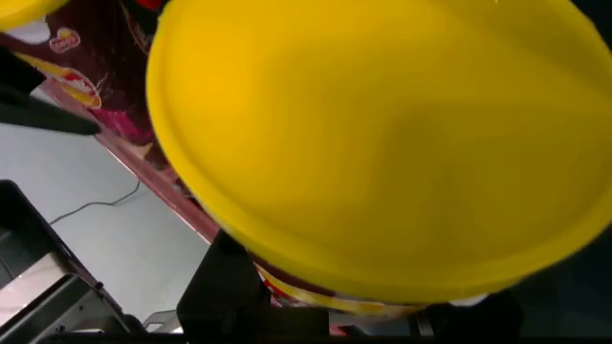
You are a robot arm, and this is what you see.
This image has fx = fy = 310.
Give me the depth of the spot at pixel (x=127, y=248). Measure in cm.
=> 135.3 centimetres
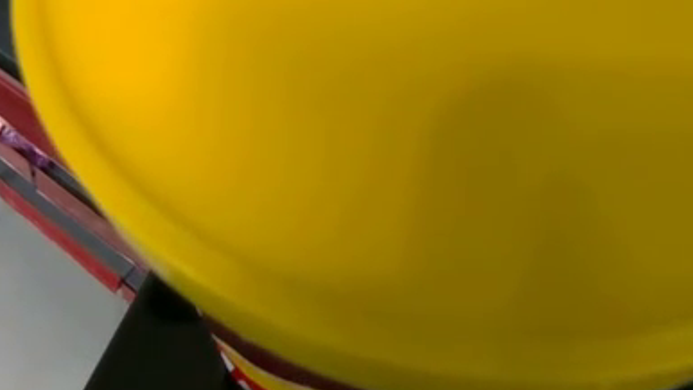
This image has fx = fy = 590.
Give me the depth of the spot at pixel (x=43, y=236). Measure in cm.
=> 134.0 centimetres
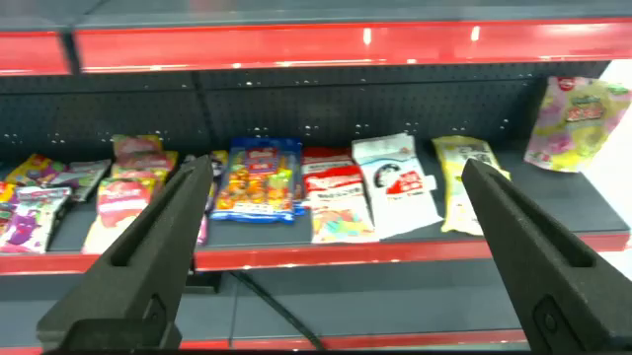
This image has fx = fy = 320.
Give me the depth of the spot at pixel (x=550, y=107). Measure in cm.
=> 69.6 centimetres
